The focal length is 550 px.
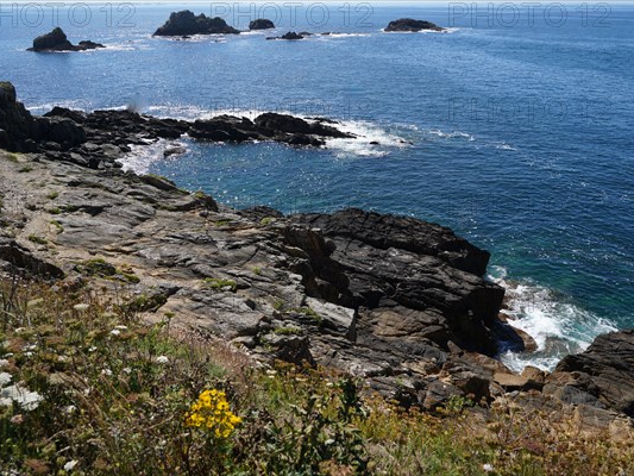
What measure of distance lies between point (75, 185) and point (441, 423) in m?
21.5

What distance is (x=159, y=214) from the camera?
2344cm

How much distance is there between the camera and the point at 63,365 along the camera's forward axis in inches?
228

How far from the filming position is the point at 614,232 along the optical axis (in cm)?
3840

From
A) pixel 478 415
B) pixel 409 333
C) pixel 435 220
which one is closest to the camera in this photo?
pixel 478 415

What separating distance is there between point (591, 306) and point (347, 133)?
36546 mm

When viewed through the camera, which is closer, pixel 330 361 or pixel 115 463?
pixel 115 463

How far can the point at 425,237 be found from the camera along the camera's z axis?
33819 millimetres

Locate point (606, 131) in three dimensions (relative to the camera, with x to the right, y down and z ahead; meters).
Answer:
(32.66, -12.03, 61.47)

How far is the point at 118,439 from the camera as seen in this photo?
4543 millimetres

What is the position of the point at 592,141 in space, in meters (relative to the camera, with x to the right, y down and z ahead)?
(29.59, -10.40, 58.37)

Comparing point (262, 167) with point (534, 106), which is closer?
point (262, 167)

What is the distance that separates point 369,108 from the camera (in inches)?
2872

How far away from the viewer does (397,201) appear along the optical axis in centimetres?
4392

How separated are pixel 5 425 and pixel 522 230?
38695 millimetres

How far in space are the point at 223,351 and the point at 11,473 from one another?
600 centimetres

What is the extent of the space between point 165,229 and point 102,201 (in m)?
3.59

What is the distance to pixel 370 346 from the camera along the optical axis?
21.2 metres

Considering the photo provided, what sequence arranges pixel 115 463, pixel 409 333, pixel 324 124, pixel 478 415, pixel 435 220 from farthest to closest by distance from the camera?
pixel 324 124, pixel 435 220, pixel 409 333, pixel 478 415, pixel 115 463

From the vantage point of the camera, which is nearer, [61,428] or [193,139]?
[61,428]

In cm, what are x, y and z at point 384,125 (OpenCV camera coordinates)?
(809, -1340, 6536)

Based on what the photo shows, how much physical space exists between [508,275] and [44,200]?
86.1ft

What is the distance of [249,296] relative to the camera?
1723 cm
